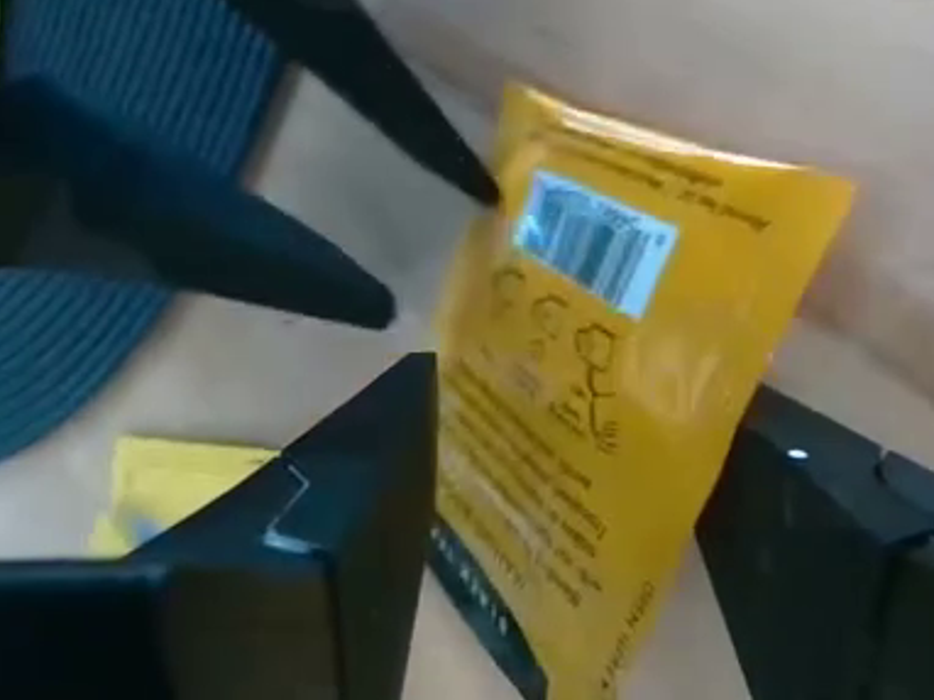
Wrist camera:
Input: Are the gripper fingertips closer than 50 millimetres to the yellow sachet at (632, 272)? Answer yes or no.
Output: Yes.
